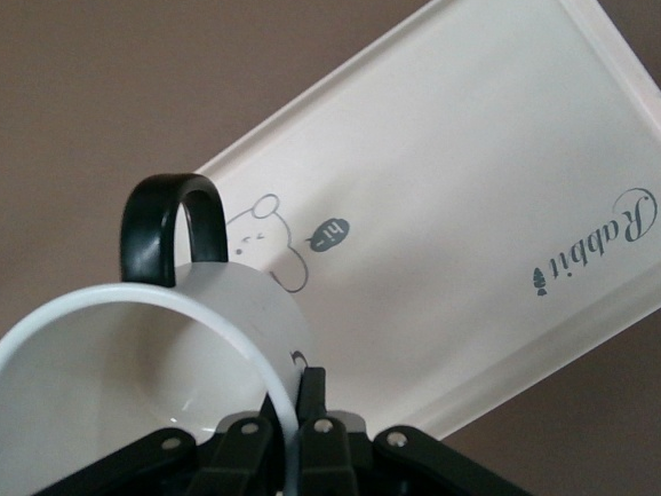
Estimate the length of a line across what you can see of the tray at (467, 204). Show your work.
Physical size ≈ 22.7 cm
Edge pixels: (362, 52), (571, 360)
Size in pixels = sqrt((571 - 362)^2 + (360 - 52)^2) = 372 px
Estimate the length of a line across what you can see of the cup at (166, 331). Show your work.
Physical size ≈ 9.1 cm
Edge pixels: (2, 338), (306, 326)
Size in pixels = sqrt((306 - 2)^2 + (338 - 326)^2) = 304 px
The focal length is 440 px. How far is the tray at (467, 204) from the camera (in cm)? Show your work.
Distance from the camera = focal length * physical size / size in pixels = 440 * 22.7 / 372 = 26.8 cm
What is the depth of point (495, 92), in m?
0.266
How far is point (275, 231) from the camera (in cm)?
28.3
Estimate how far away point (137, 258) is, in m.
0.126
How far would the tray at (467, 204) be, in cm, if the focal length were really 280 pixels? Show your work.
Distance from the camera = focal length * physical size / size in pixels = 280 * 22.7 / 372 = 17.1 cm
